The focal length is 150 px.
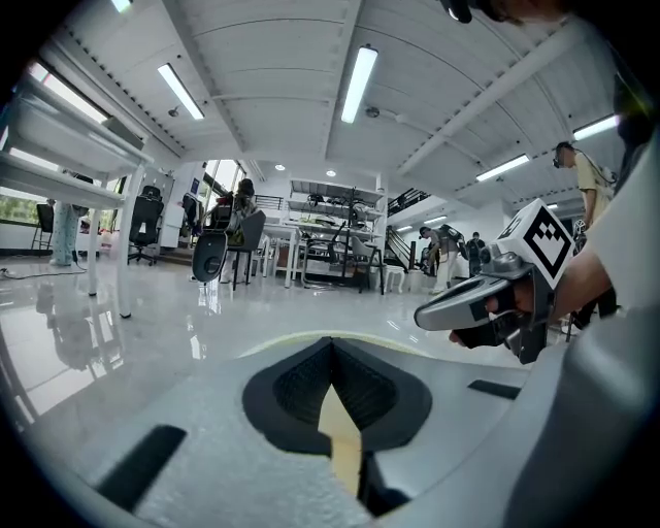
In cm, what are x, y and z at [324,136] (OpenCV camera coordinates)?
(-9.4, -238.1, 252.7)

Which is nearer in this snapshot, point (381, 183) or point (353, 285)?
point (353, 285)

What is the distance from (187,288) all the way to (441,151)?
182.00 inches

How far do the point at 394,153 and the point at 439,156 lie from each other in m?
1.01

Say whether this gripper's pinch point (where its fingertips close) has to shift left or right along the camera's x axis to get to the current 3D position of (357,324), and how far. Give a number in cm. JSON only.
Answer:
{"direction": "right", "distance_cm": 17.4}

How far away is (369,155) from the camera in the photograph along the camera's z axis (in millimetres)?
3138

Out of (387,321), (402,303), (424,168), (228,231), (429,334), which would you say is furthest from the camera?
(424,168)

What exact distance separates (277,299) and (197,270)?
2.454 ft

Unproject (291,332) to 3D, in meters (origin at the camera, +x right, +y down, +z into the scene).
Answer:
(-0.194, 0.369, 0.745)

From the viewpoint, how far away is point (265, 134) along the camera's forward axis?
267.8cm

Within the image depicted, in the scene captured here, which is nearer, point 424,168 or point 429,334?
point 429,334

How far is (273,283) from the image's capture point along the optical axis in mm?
2092

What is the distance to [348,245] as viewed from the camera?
8.651 ft

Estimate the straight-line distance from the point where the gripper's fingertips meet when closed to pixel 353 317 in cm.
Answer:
107.3

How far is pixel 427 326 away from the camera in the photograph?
0.14m

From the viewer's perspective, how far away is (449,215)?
4945 millimetres

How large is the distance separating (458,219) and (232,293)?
6714 millimetres

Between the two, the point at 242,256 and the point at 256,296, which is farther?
the point at 242,256

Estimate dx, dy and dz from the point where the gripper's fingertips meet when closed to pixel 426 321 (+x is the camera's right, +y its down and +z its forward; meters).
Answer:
(0.094, 0.010, 0.033)

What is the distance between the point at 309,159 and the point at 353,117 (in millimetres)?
1724

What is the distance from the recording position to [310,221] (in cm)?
281.0

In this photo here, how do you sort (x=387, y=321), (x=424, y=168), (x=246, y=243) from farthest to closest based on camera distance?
(x=424, y=168) > (x=246, y=243) > (x=387, y=321)

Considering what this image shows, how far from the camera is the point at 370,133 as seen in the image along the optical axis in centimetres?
247.9

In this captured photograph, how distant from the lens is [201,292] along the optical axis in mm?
1123

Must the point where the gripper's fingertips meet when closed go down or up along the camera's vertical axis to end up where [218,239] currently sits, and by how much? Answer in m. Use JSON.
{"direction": "up", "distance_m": 0.240}

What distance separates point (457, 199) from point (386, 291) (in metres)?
3.97

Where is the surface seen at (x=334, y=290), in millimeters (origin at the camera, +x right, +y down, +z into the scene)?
(74, 411, 2127)
